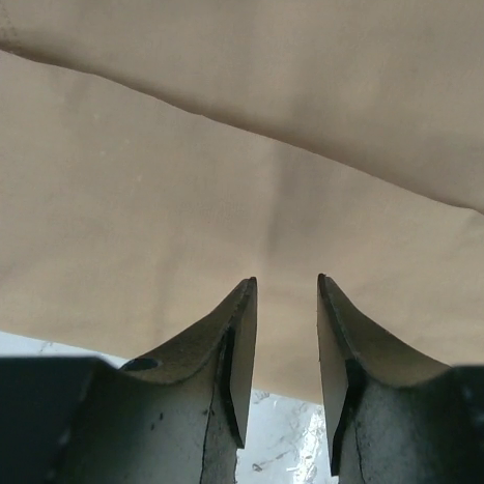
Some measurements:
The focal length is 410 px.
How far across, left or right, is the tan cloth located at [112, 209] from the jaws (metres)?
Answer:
Left by 0.076 m
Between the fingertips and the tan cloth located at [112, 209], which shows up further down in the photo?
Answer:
The fingertips
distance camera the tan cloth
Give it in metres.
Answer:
0.178 m
